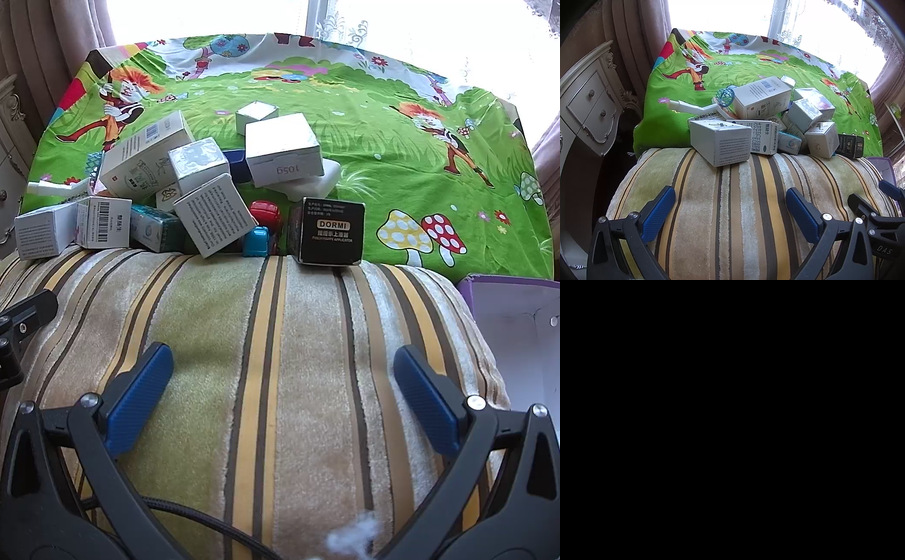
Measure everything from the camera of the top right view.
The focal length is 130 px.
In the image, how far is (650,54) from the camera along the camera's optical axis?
39.9 cm

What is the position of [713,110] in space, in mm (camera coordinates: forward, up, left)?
(213, 65, 28)

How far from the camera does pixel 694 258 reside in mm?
64

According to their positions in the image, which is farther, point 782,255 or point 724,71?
point 724,71

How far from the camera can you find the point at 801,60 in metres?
0.49

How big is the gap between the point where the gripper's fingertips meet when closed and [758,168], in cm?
3.3

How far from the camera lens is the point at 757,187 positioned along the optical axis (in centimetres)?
11.1

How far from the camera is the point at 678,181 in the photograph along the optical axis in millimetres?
119

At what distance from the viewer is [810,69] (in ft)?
1.56

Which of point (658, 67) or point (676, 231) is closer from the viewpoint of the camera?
point (676, 231)

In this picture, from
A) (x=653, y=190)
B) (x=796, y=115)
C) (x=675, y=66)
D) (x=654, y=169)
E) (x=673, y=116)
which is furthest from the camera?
(x=675, y=66)

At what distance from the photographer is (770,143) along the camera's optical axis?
15.3cm

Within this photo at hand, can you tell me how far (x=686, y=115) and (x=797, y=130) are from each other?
19.3cm

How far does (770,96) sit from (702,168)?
0.490 feet

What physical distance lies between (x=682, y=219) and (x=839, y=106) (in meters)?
0.53

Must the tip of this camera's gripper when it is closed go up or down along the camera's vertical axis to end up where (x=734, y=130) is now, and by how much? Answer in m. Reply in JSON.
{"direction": "up", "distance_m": 0.052}

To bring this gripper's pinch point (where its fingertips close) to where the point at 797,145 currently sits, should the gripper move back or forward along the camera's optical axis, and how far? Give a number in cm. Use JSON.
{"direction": "forward", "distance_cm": 4.6}

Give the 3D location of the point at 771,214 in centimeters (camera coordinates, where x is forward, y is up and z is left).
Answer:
(9.2, -5.1, -3.2)

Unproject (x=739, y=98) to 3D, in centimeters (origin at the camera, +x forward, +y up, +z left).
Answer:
(19.6, 7.9, -1.5)

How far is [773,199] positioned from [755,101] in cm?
14.2

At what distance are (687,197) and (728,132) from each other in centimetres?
6.7

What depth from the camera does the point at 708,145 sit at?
0.13 m

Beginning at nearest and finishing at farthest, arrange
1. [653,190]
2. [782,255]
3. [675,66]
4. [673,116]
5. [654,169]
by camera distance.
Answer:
[782,255] → [653,190] → [654,169] → [673,116] → [675,66]

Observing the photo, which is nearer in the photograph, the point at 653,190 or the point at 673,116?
the point at 653,190

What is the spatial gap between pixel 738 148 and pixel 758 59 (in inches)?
18.93

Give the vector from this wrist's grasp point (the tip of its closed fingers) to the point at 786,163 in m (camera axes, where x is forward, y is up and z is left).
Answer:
(0.011, 0.019, -0.065)

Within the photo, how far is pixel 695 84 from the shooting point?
0.30m
